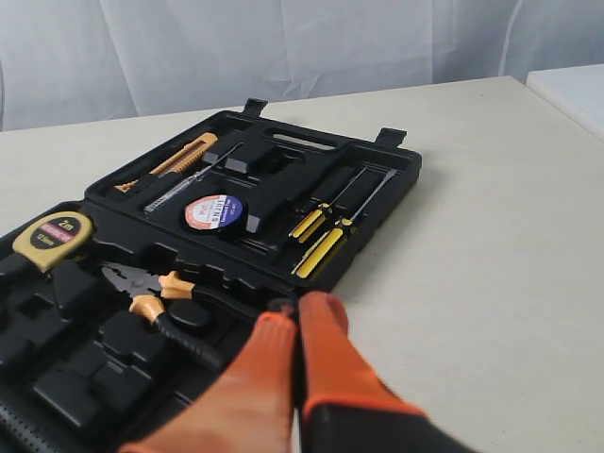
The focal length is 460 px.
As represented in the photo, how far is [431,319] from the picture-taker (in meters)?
0.335

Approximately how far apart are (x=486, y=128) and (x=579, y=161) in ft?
0.359

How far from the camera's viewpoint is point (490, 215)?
0.425 meters

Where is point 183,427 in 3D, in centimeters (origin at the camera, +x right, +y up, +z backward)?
(-1.6, -3.0, -6.4)

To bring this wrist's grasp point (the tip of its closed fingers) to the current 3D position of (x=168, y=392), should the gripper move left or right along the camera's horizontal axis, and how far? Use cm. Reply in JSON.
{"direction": "left", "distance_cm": 8.3}

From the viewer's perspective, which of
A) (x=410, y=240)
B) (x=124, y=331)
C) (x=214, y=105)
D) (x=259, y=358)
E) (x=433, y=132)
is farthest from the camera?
(x=214, y=105)

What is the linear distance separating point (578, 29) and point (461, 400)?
2.002 feet

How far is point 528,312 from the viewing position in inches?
13.15

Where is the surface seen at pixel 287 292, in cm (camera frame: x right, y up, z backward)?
(-1.0, -6.0, -33.5)

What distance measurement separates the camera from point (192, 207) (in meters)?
0.427

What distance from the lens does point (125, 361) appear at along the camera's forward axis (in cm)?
30.4

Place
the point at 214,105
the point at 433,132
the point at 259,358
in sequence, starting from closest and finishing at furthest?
1. the point at 259,358
2. the point at 433,132
3. the point at 214,105

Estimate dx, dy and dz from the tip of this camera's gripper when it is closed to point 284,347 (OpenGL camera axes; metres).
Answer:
(-0.003, 0.005, 0.030)

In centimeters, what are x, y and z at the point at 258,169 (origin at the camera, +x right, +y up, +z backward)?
(-4.5, 4.2, -49.5)

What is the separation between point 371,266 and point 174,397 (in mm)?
179

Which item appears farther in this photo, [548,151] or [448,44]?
[448,44]

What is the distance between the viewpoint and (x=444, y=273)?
371 mm

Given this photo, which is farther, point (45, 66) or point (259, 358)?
point (45, 66)

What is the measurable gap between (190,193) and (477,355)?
286mm

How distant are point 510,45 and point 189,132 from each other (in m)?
0.475

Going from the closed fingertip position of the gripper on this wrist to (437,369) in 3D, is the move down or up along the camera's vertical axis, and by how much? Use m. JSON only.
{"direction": "down", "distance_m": 0.072}

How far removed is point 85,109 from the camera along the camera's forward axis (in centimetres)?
72.2

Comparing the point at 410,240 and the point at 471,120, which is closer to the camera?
the point at 410,240

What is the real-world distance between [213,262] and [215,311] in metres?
0.038

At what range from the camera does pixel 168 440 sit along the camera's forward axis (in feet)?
0.198

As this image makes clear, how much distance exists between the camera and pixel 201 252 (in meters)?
0.373

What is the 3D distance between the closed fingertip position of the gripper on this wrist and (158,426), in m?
0.207
